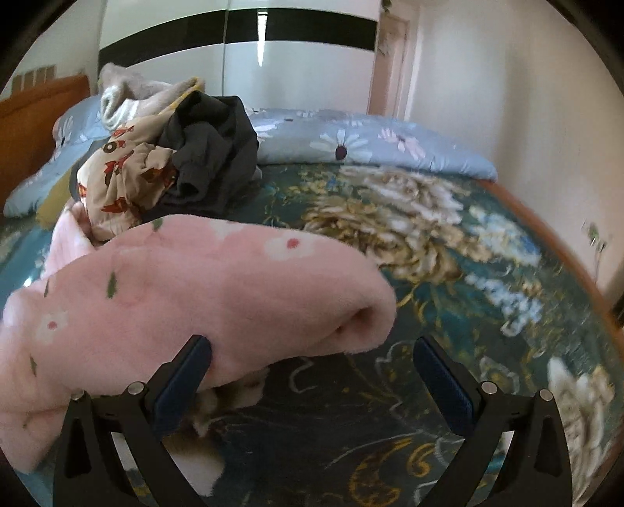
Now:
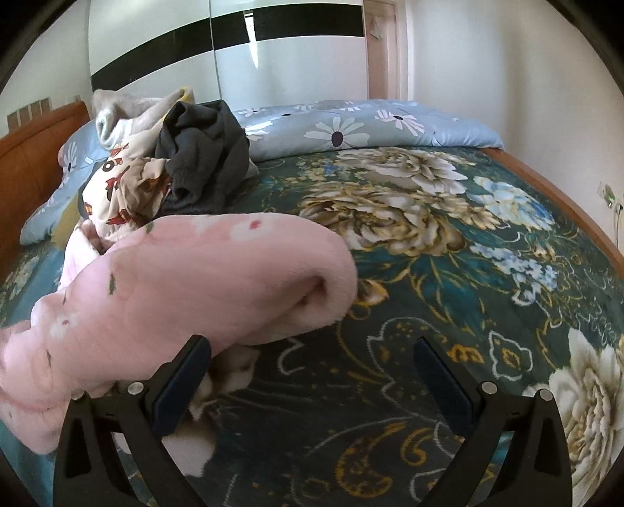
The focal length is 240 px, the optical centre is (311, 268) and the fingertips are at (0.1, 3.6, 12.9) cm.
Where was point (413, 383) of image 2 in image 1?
[418, 403]
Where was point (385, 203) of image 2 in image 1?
[387, 226]
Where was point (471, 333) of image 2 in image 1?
[465, 359]
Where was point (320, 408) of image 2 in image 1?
[332, 426]
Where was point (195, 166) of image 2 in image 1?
[204, 163]
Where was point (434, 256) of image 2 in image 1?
[433, 284]
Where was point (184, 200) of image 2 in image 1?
[187, 196]
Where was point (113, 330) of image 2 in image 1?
[115, 340]
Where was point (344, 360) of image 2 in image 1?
[356, 381]
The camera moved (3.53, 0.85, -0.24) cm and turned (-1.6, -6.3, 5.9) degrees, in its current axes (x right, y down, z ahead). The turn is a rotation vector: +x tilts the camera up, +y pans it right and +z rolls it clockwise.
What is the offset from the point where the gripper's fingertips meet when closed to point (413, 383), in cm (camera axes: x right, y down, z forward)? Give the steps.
Match in image 1: (418, 403)
Lens distortion: too large to triangulate
Depth by eye ≈ 14.5 cm
Right of the camera ≈ 7.3 cm
Down from the camera ≈ 8.2 cm
Offset = (right, down, depth) - fingertips = (7.3, 8.2, 14.5) - (0.1, 3.6, 12.9) = (7.2, 4.6, 1.6) cm
If I closed now, would that point be between the fingertips? no
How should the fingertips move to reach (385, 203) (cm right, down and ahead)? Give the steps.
Match in image 1: (387, 226)
Lens distortion: small
With the camera's turn undone = (387, 226) rotated by (1.6, 6.3, -5.9) degrees = (412, 208)
Disparity in x = 412 - 385 = 27 px
Pixels from centre = 412 - 311 = 101 px
Depth = (focal length · move right - pixels from centre · move ahead) / disparity = (240 · 3.53 - 101 · (-0.24)) / 27 = (847.2 - (-24.24)) / 27 = 871.44 / 27 = 32.3 cm
Right of the camera ≈ 10.6 cm
Down from the camera ≈ -9.2 cm
Offset = (right, down, depth) - fingertips = (10.6, -9.2, 32.3) - (0.1, 3.6, 12.9) = (10.5, -12.8, 19.4) cm
If I closed now, would that point be between the fingertips? no
